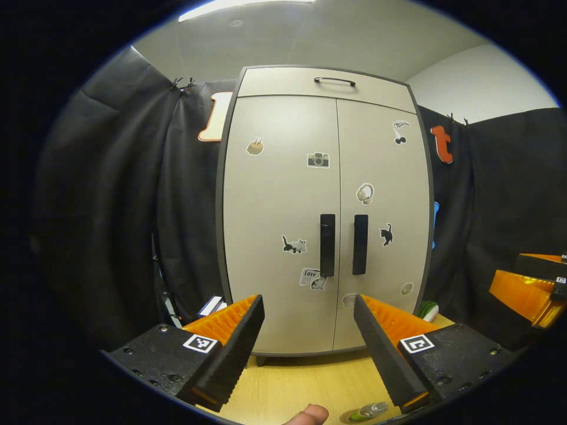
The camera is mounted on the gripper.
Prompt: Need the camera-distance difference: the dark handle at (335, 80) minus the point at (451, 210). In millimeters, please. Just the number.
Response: -314

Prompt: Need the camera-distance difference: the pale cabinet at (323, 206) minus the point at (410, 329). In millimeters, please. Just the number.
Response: 296

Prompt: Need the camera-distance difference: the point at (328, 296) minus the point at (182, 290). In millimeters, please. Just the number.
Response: -332

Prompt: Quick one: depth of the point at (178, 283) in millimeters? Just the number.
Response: 700

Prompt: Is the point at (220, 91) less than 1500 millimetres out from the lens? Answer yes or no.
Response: Yes

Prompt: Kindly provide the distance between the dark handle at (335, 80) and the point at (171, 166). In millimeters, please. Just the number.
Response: 721

